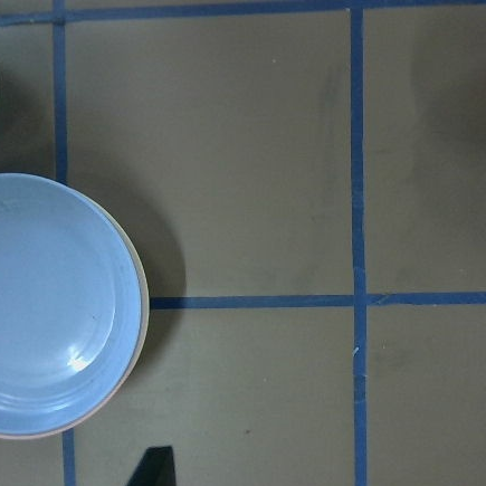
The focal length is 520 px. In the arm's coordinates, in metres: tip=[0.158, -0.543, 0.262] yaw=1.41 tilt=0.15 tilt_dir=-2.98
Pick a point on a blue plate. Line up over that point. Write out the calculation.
Blue plate: at (39, 291)
Going straight down, the gripper lands at: (323, 346)
Gap right in the picture ≈ -0.234 m
Gap up in the picture ≈ 0.050 m
Picture right, in the arm's axes = (cos(yaw), sin(yaw)) = (cos(1.41), sin(1.41)) = (0.160, 0.987)
Picture up, in the arm's axes = (-sin(yaw), cos(yaw)) = (-0.987, 0.160)
Move = gap right · picture right + gap up · picture up = -0.234 · (0.160, 0.987) + 0.050 · (-0.987, 0.160) = (-0.087, -0.223) m
New position = tip + move = (0.158, -0.543) + (-0.087, -0.223) = (0.071, -0.766) m
Distance to move = √((-0.087)² + (-0.223)²) = 0.239 m
Lined up to begin with (within 0.02 m)? 0.239 ≥ 0.02, so no
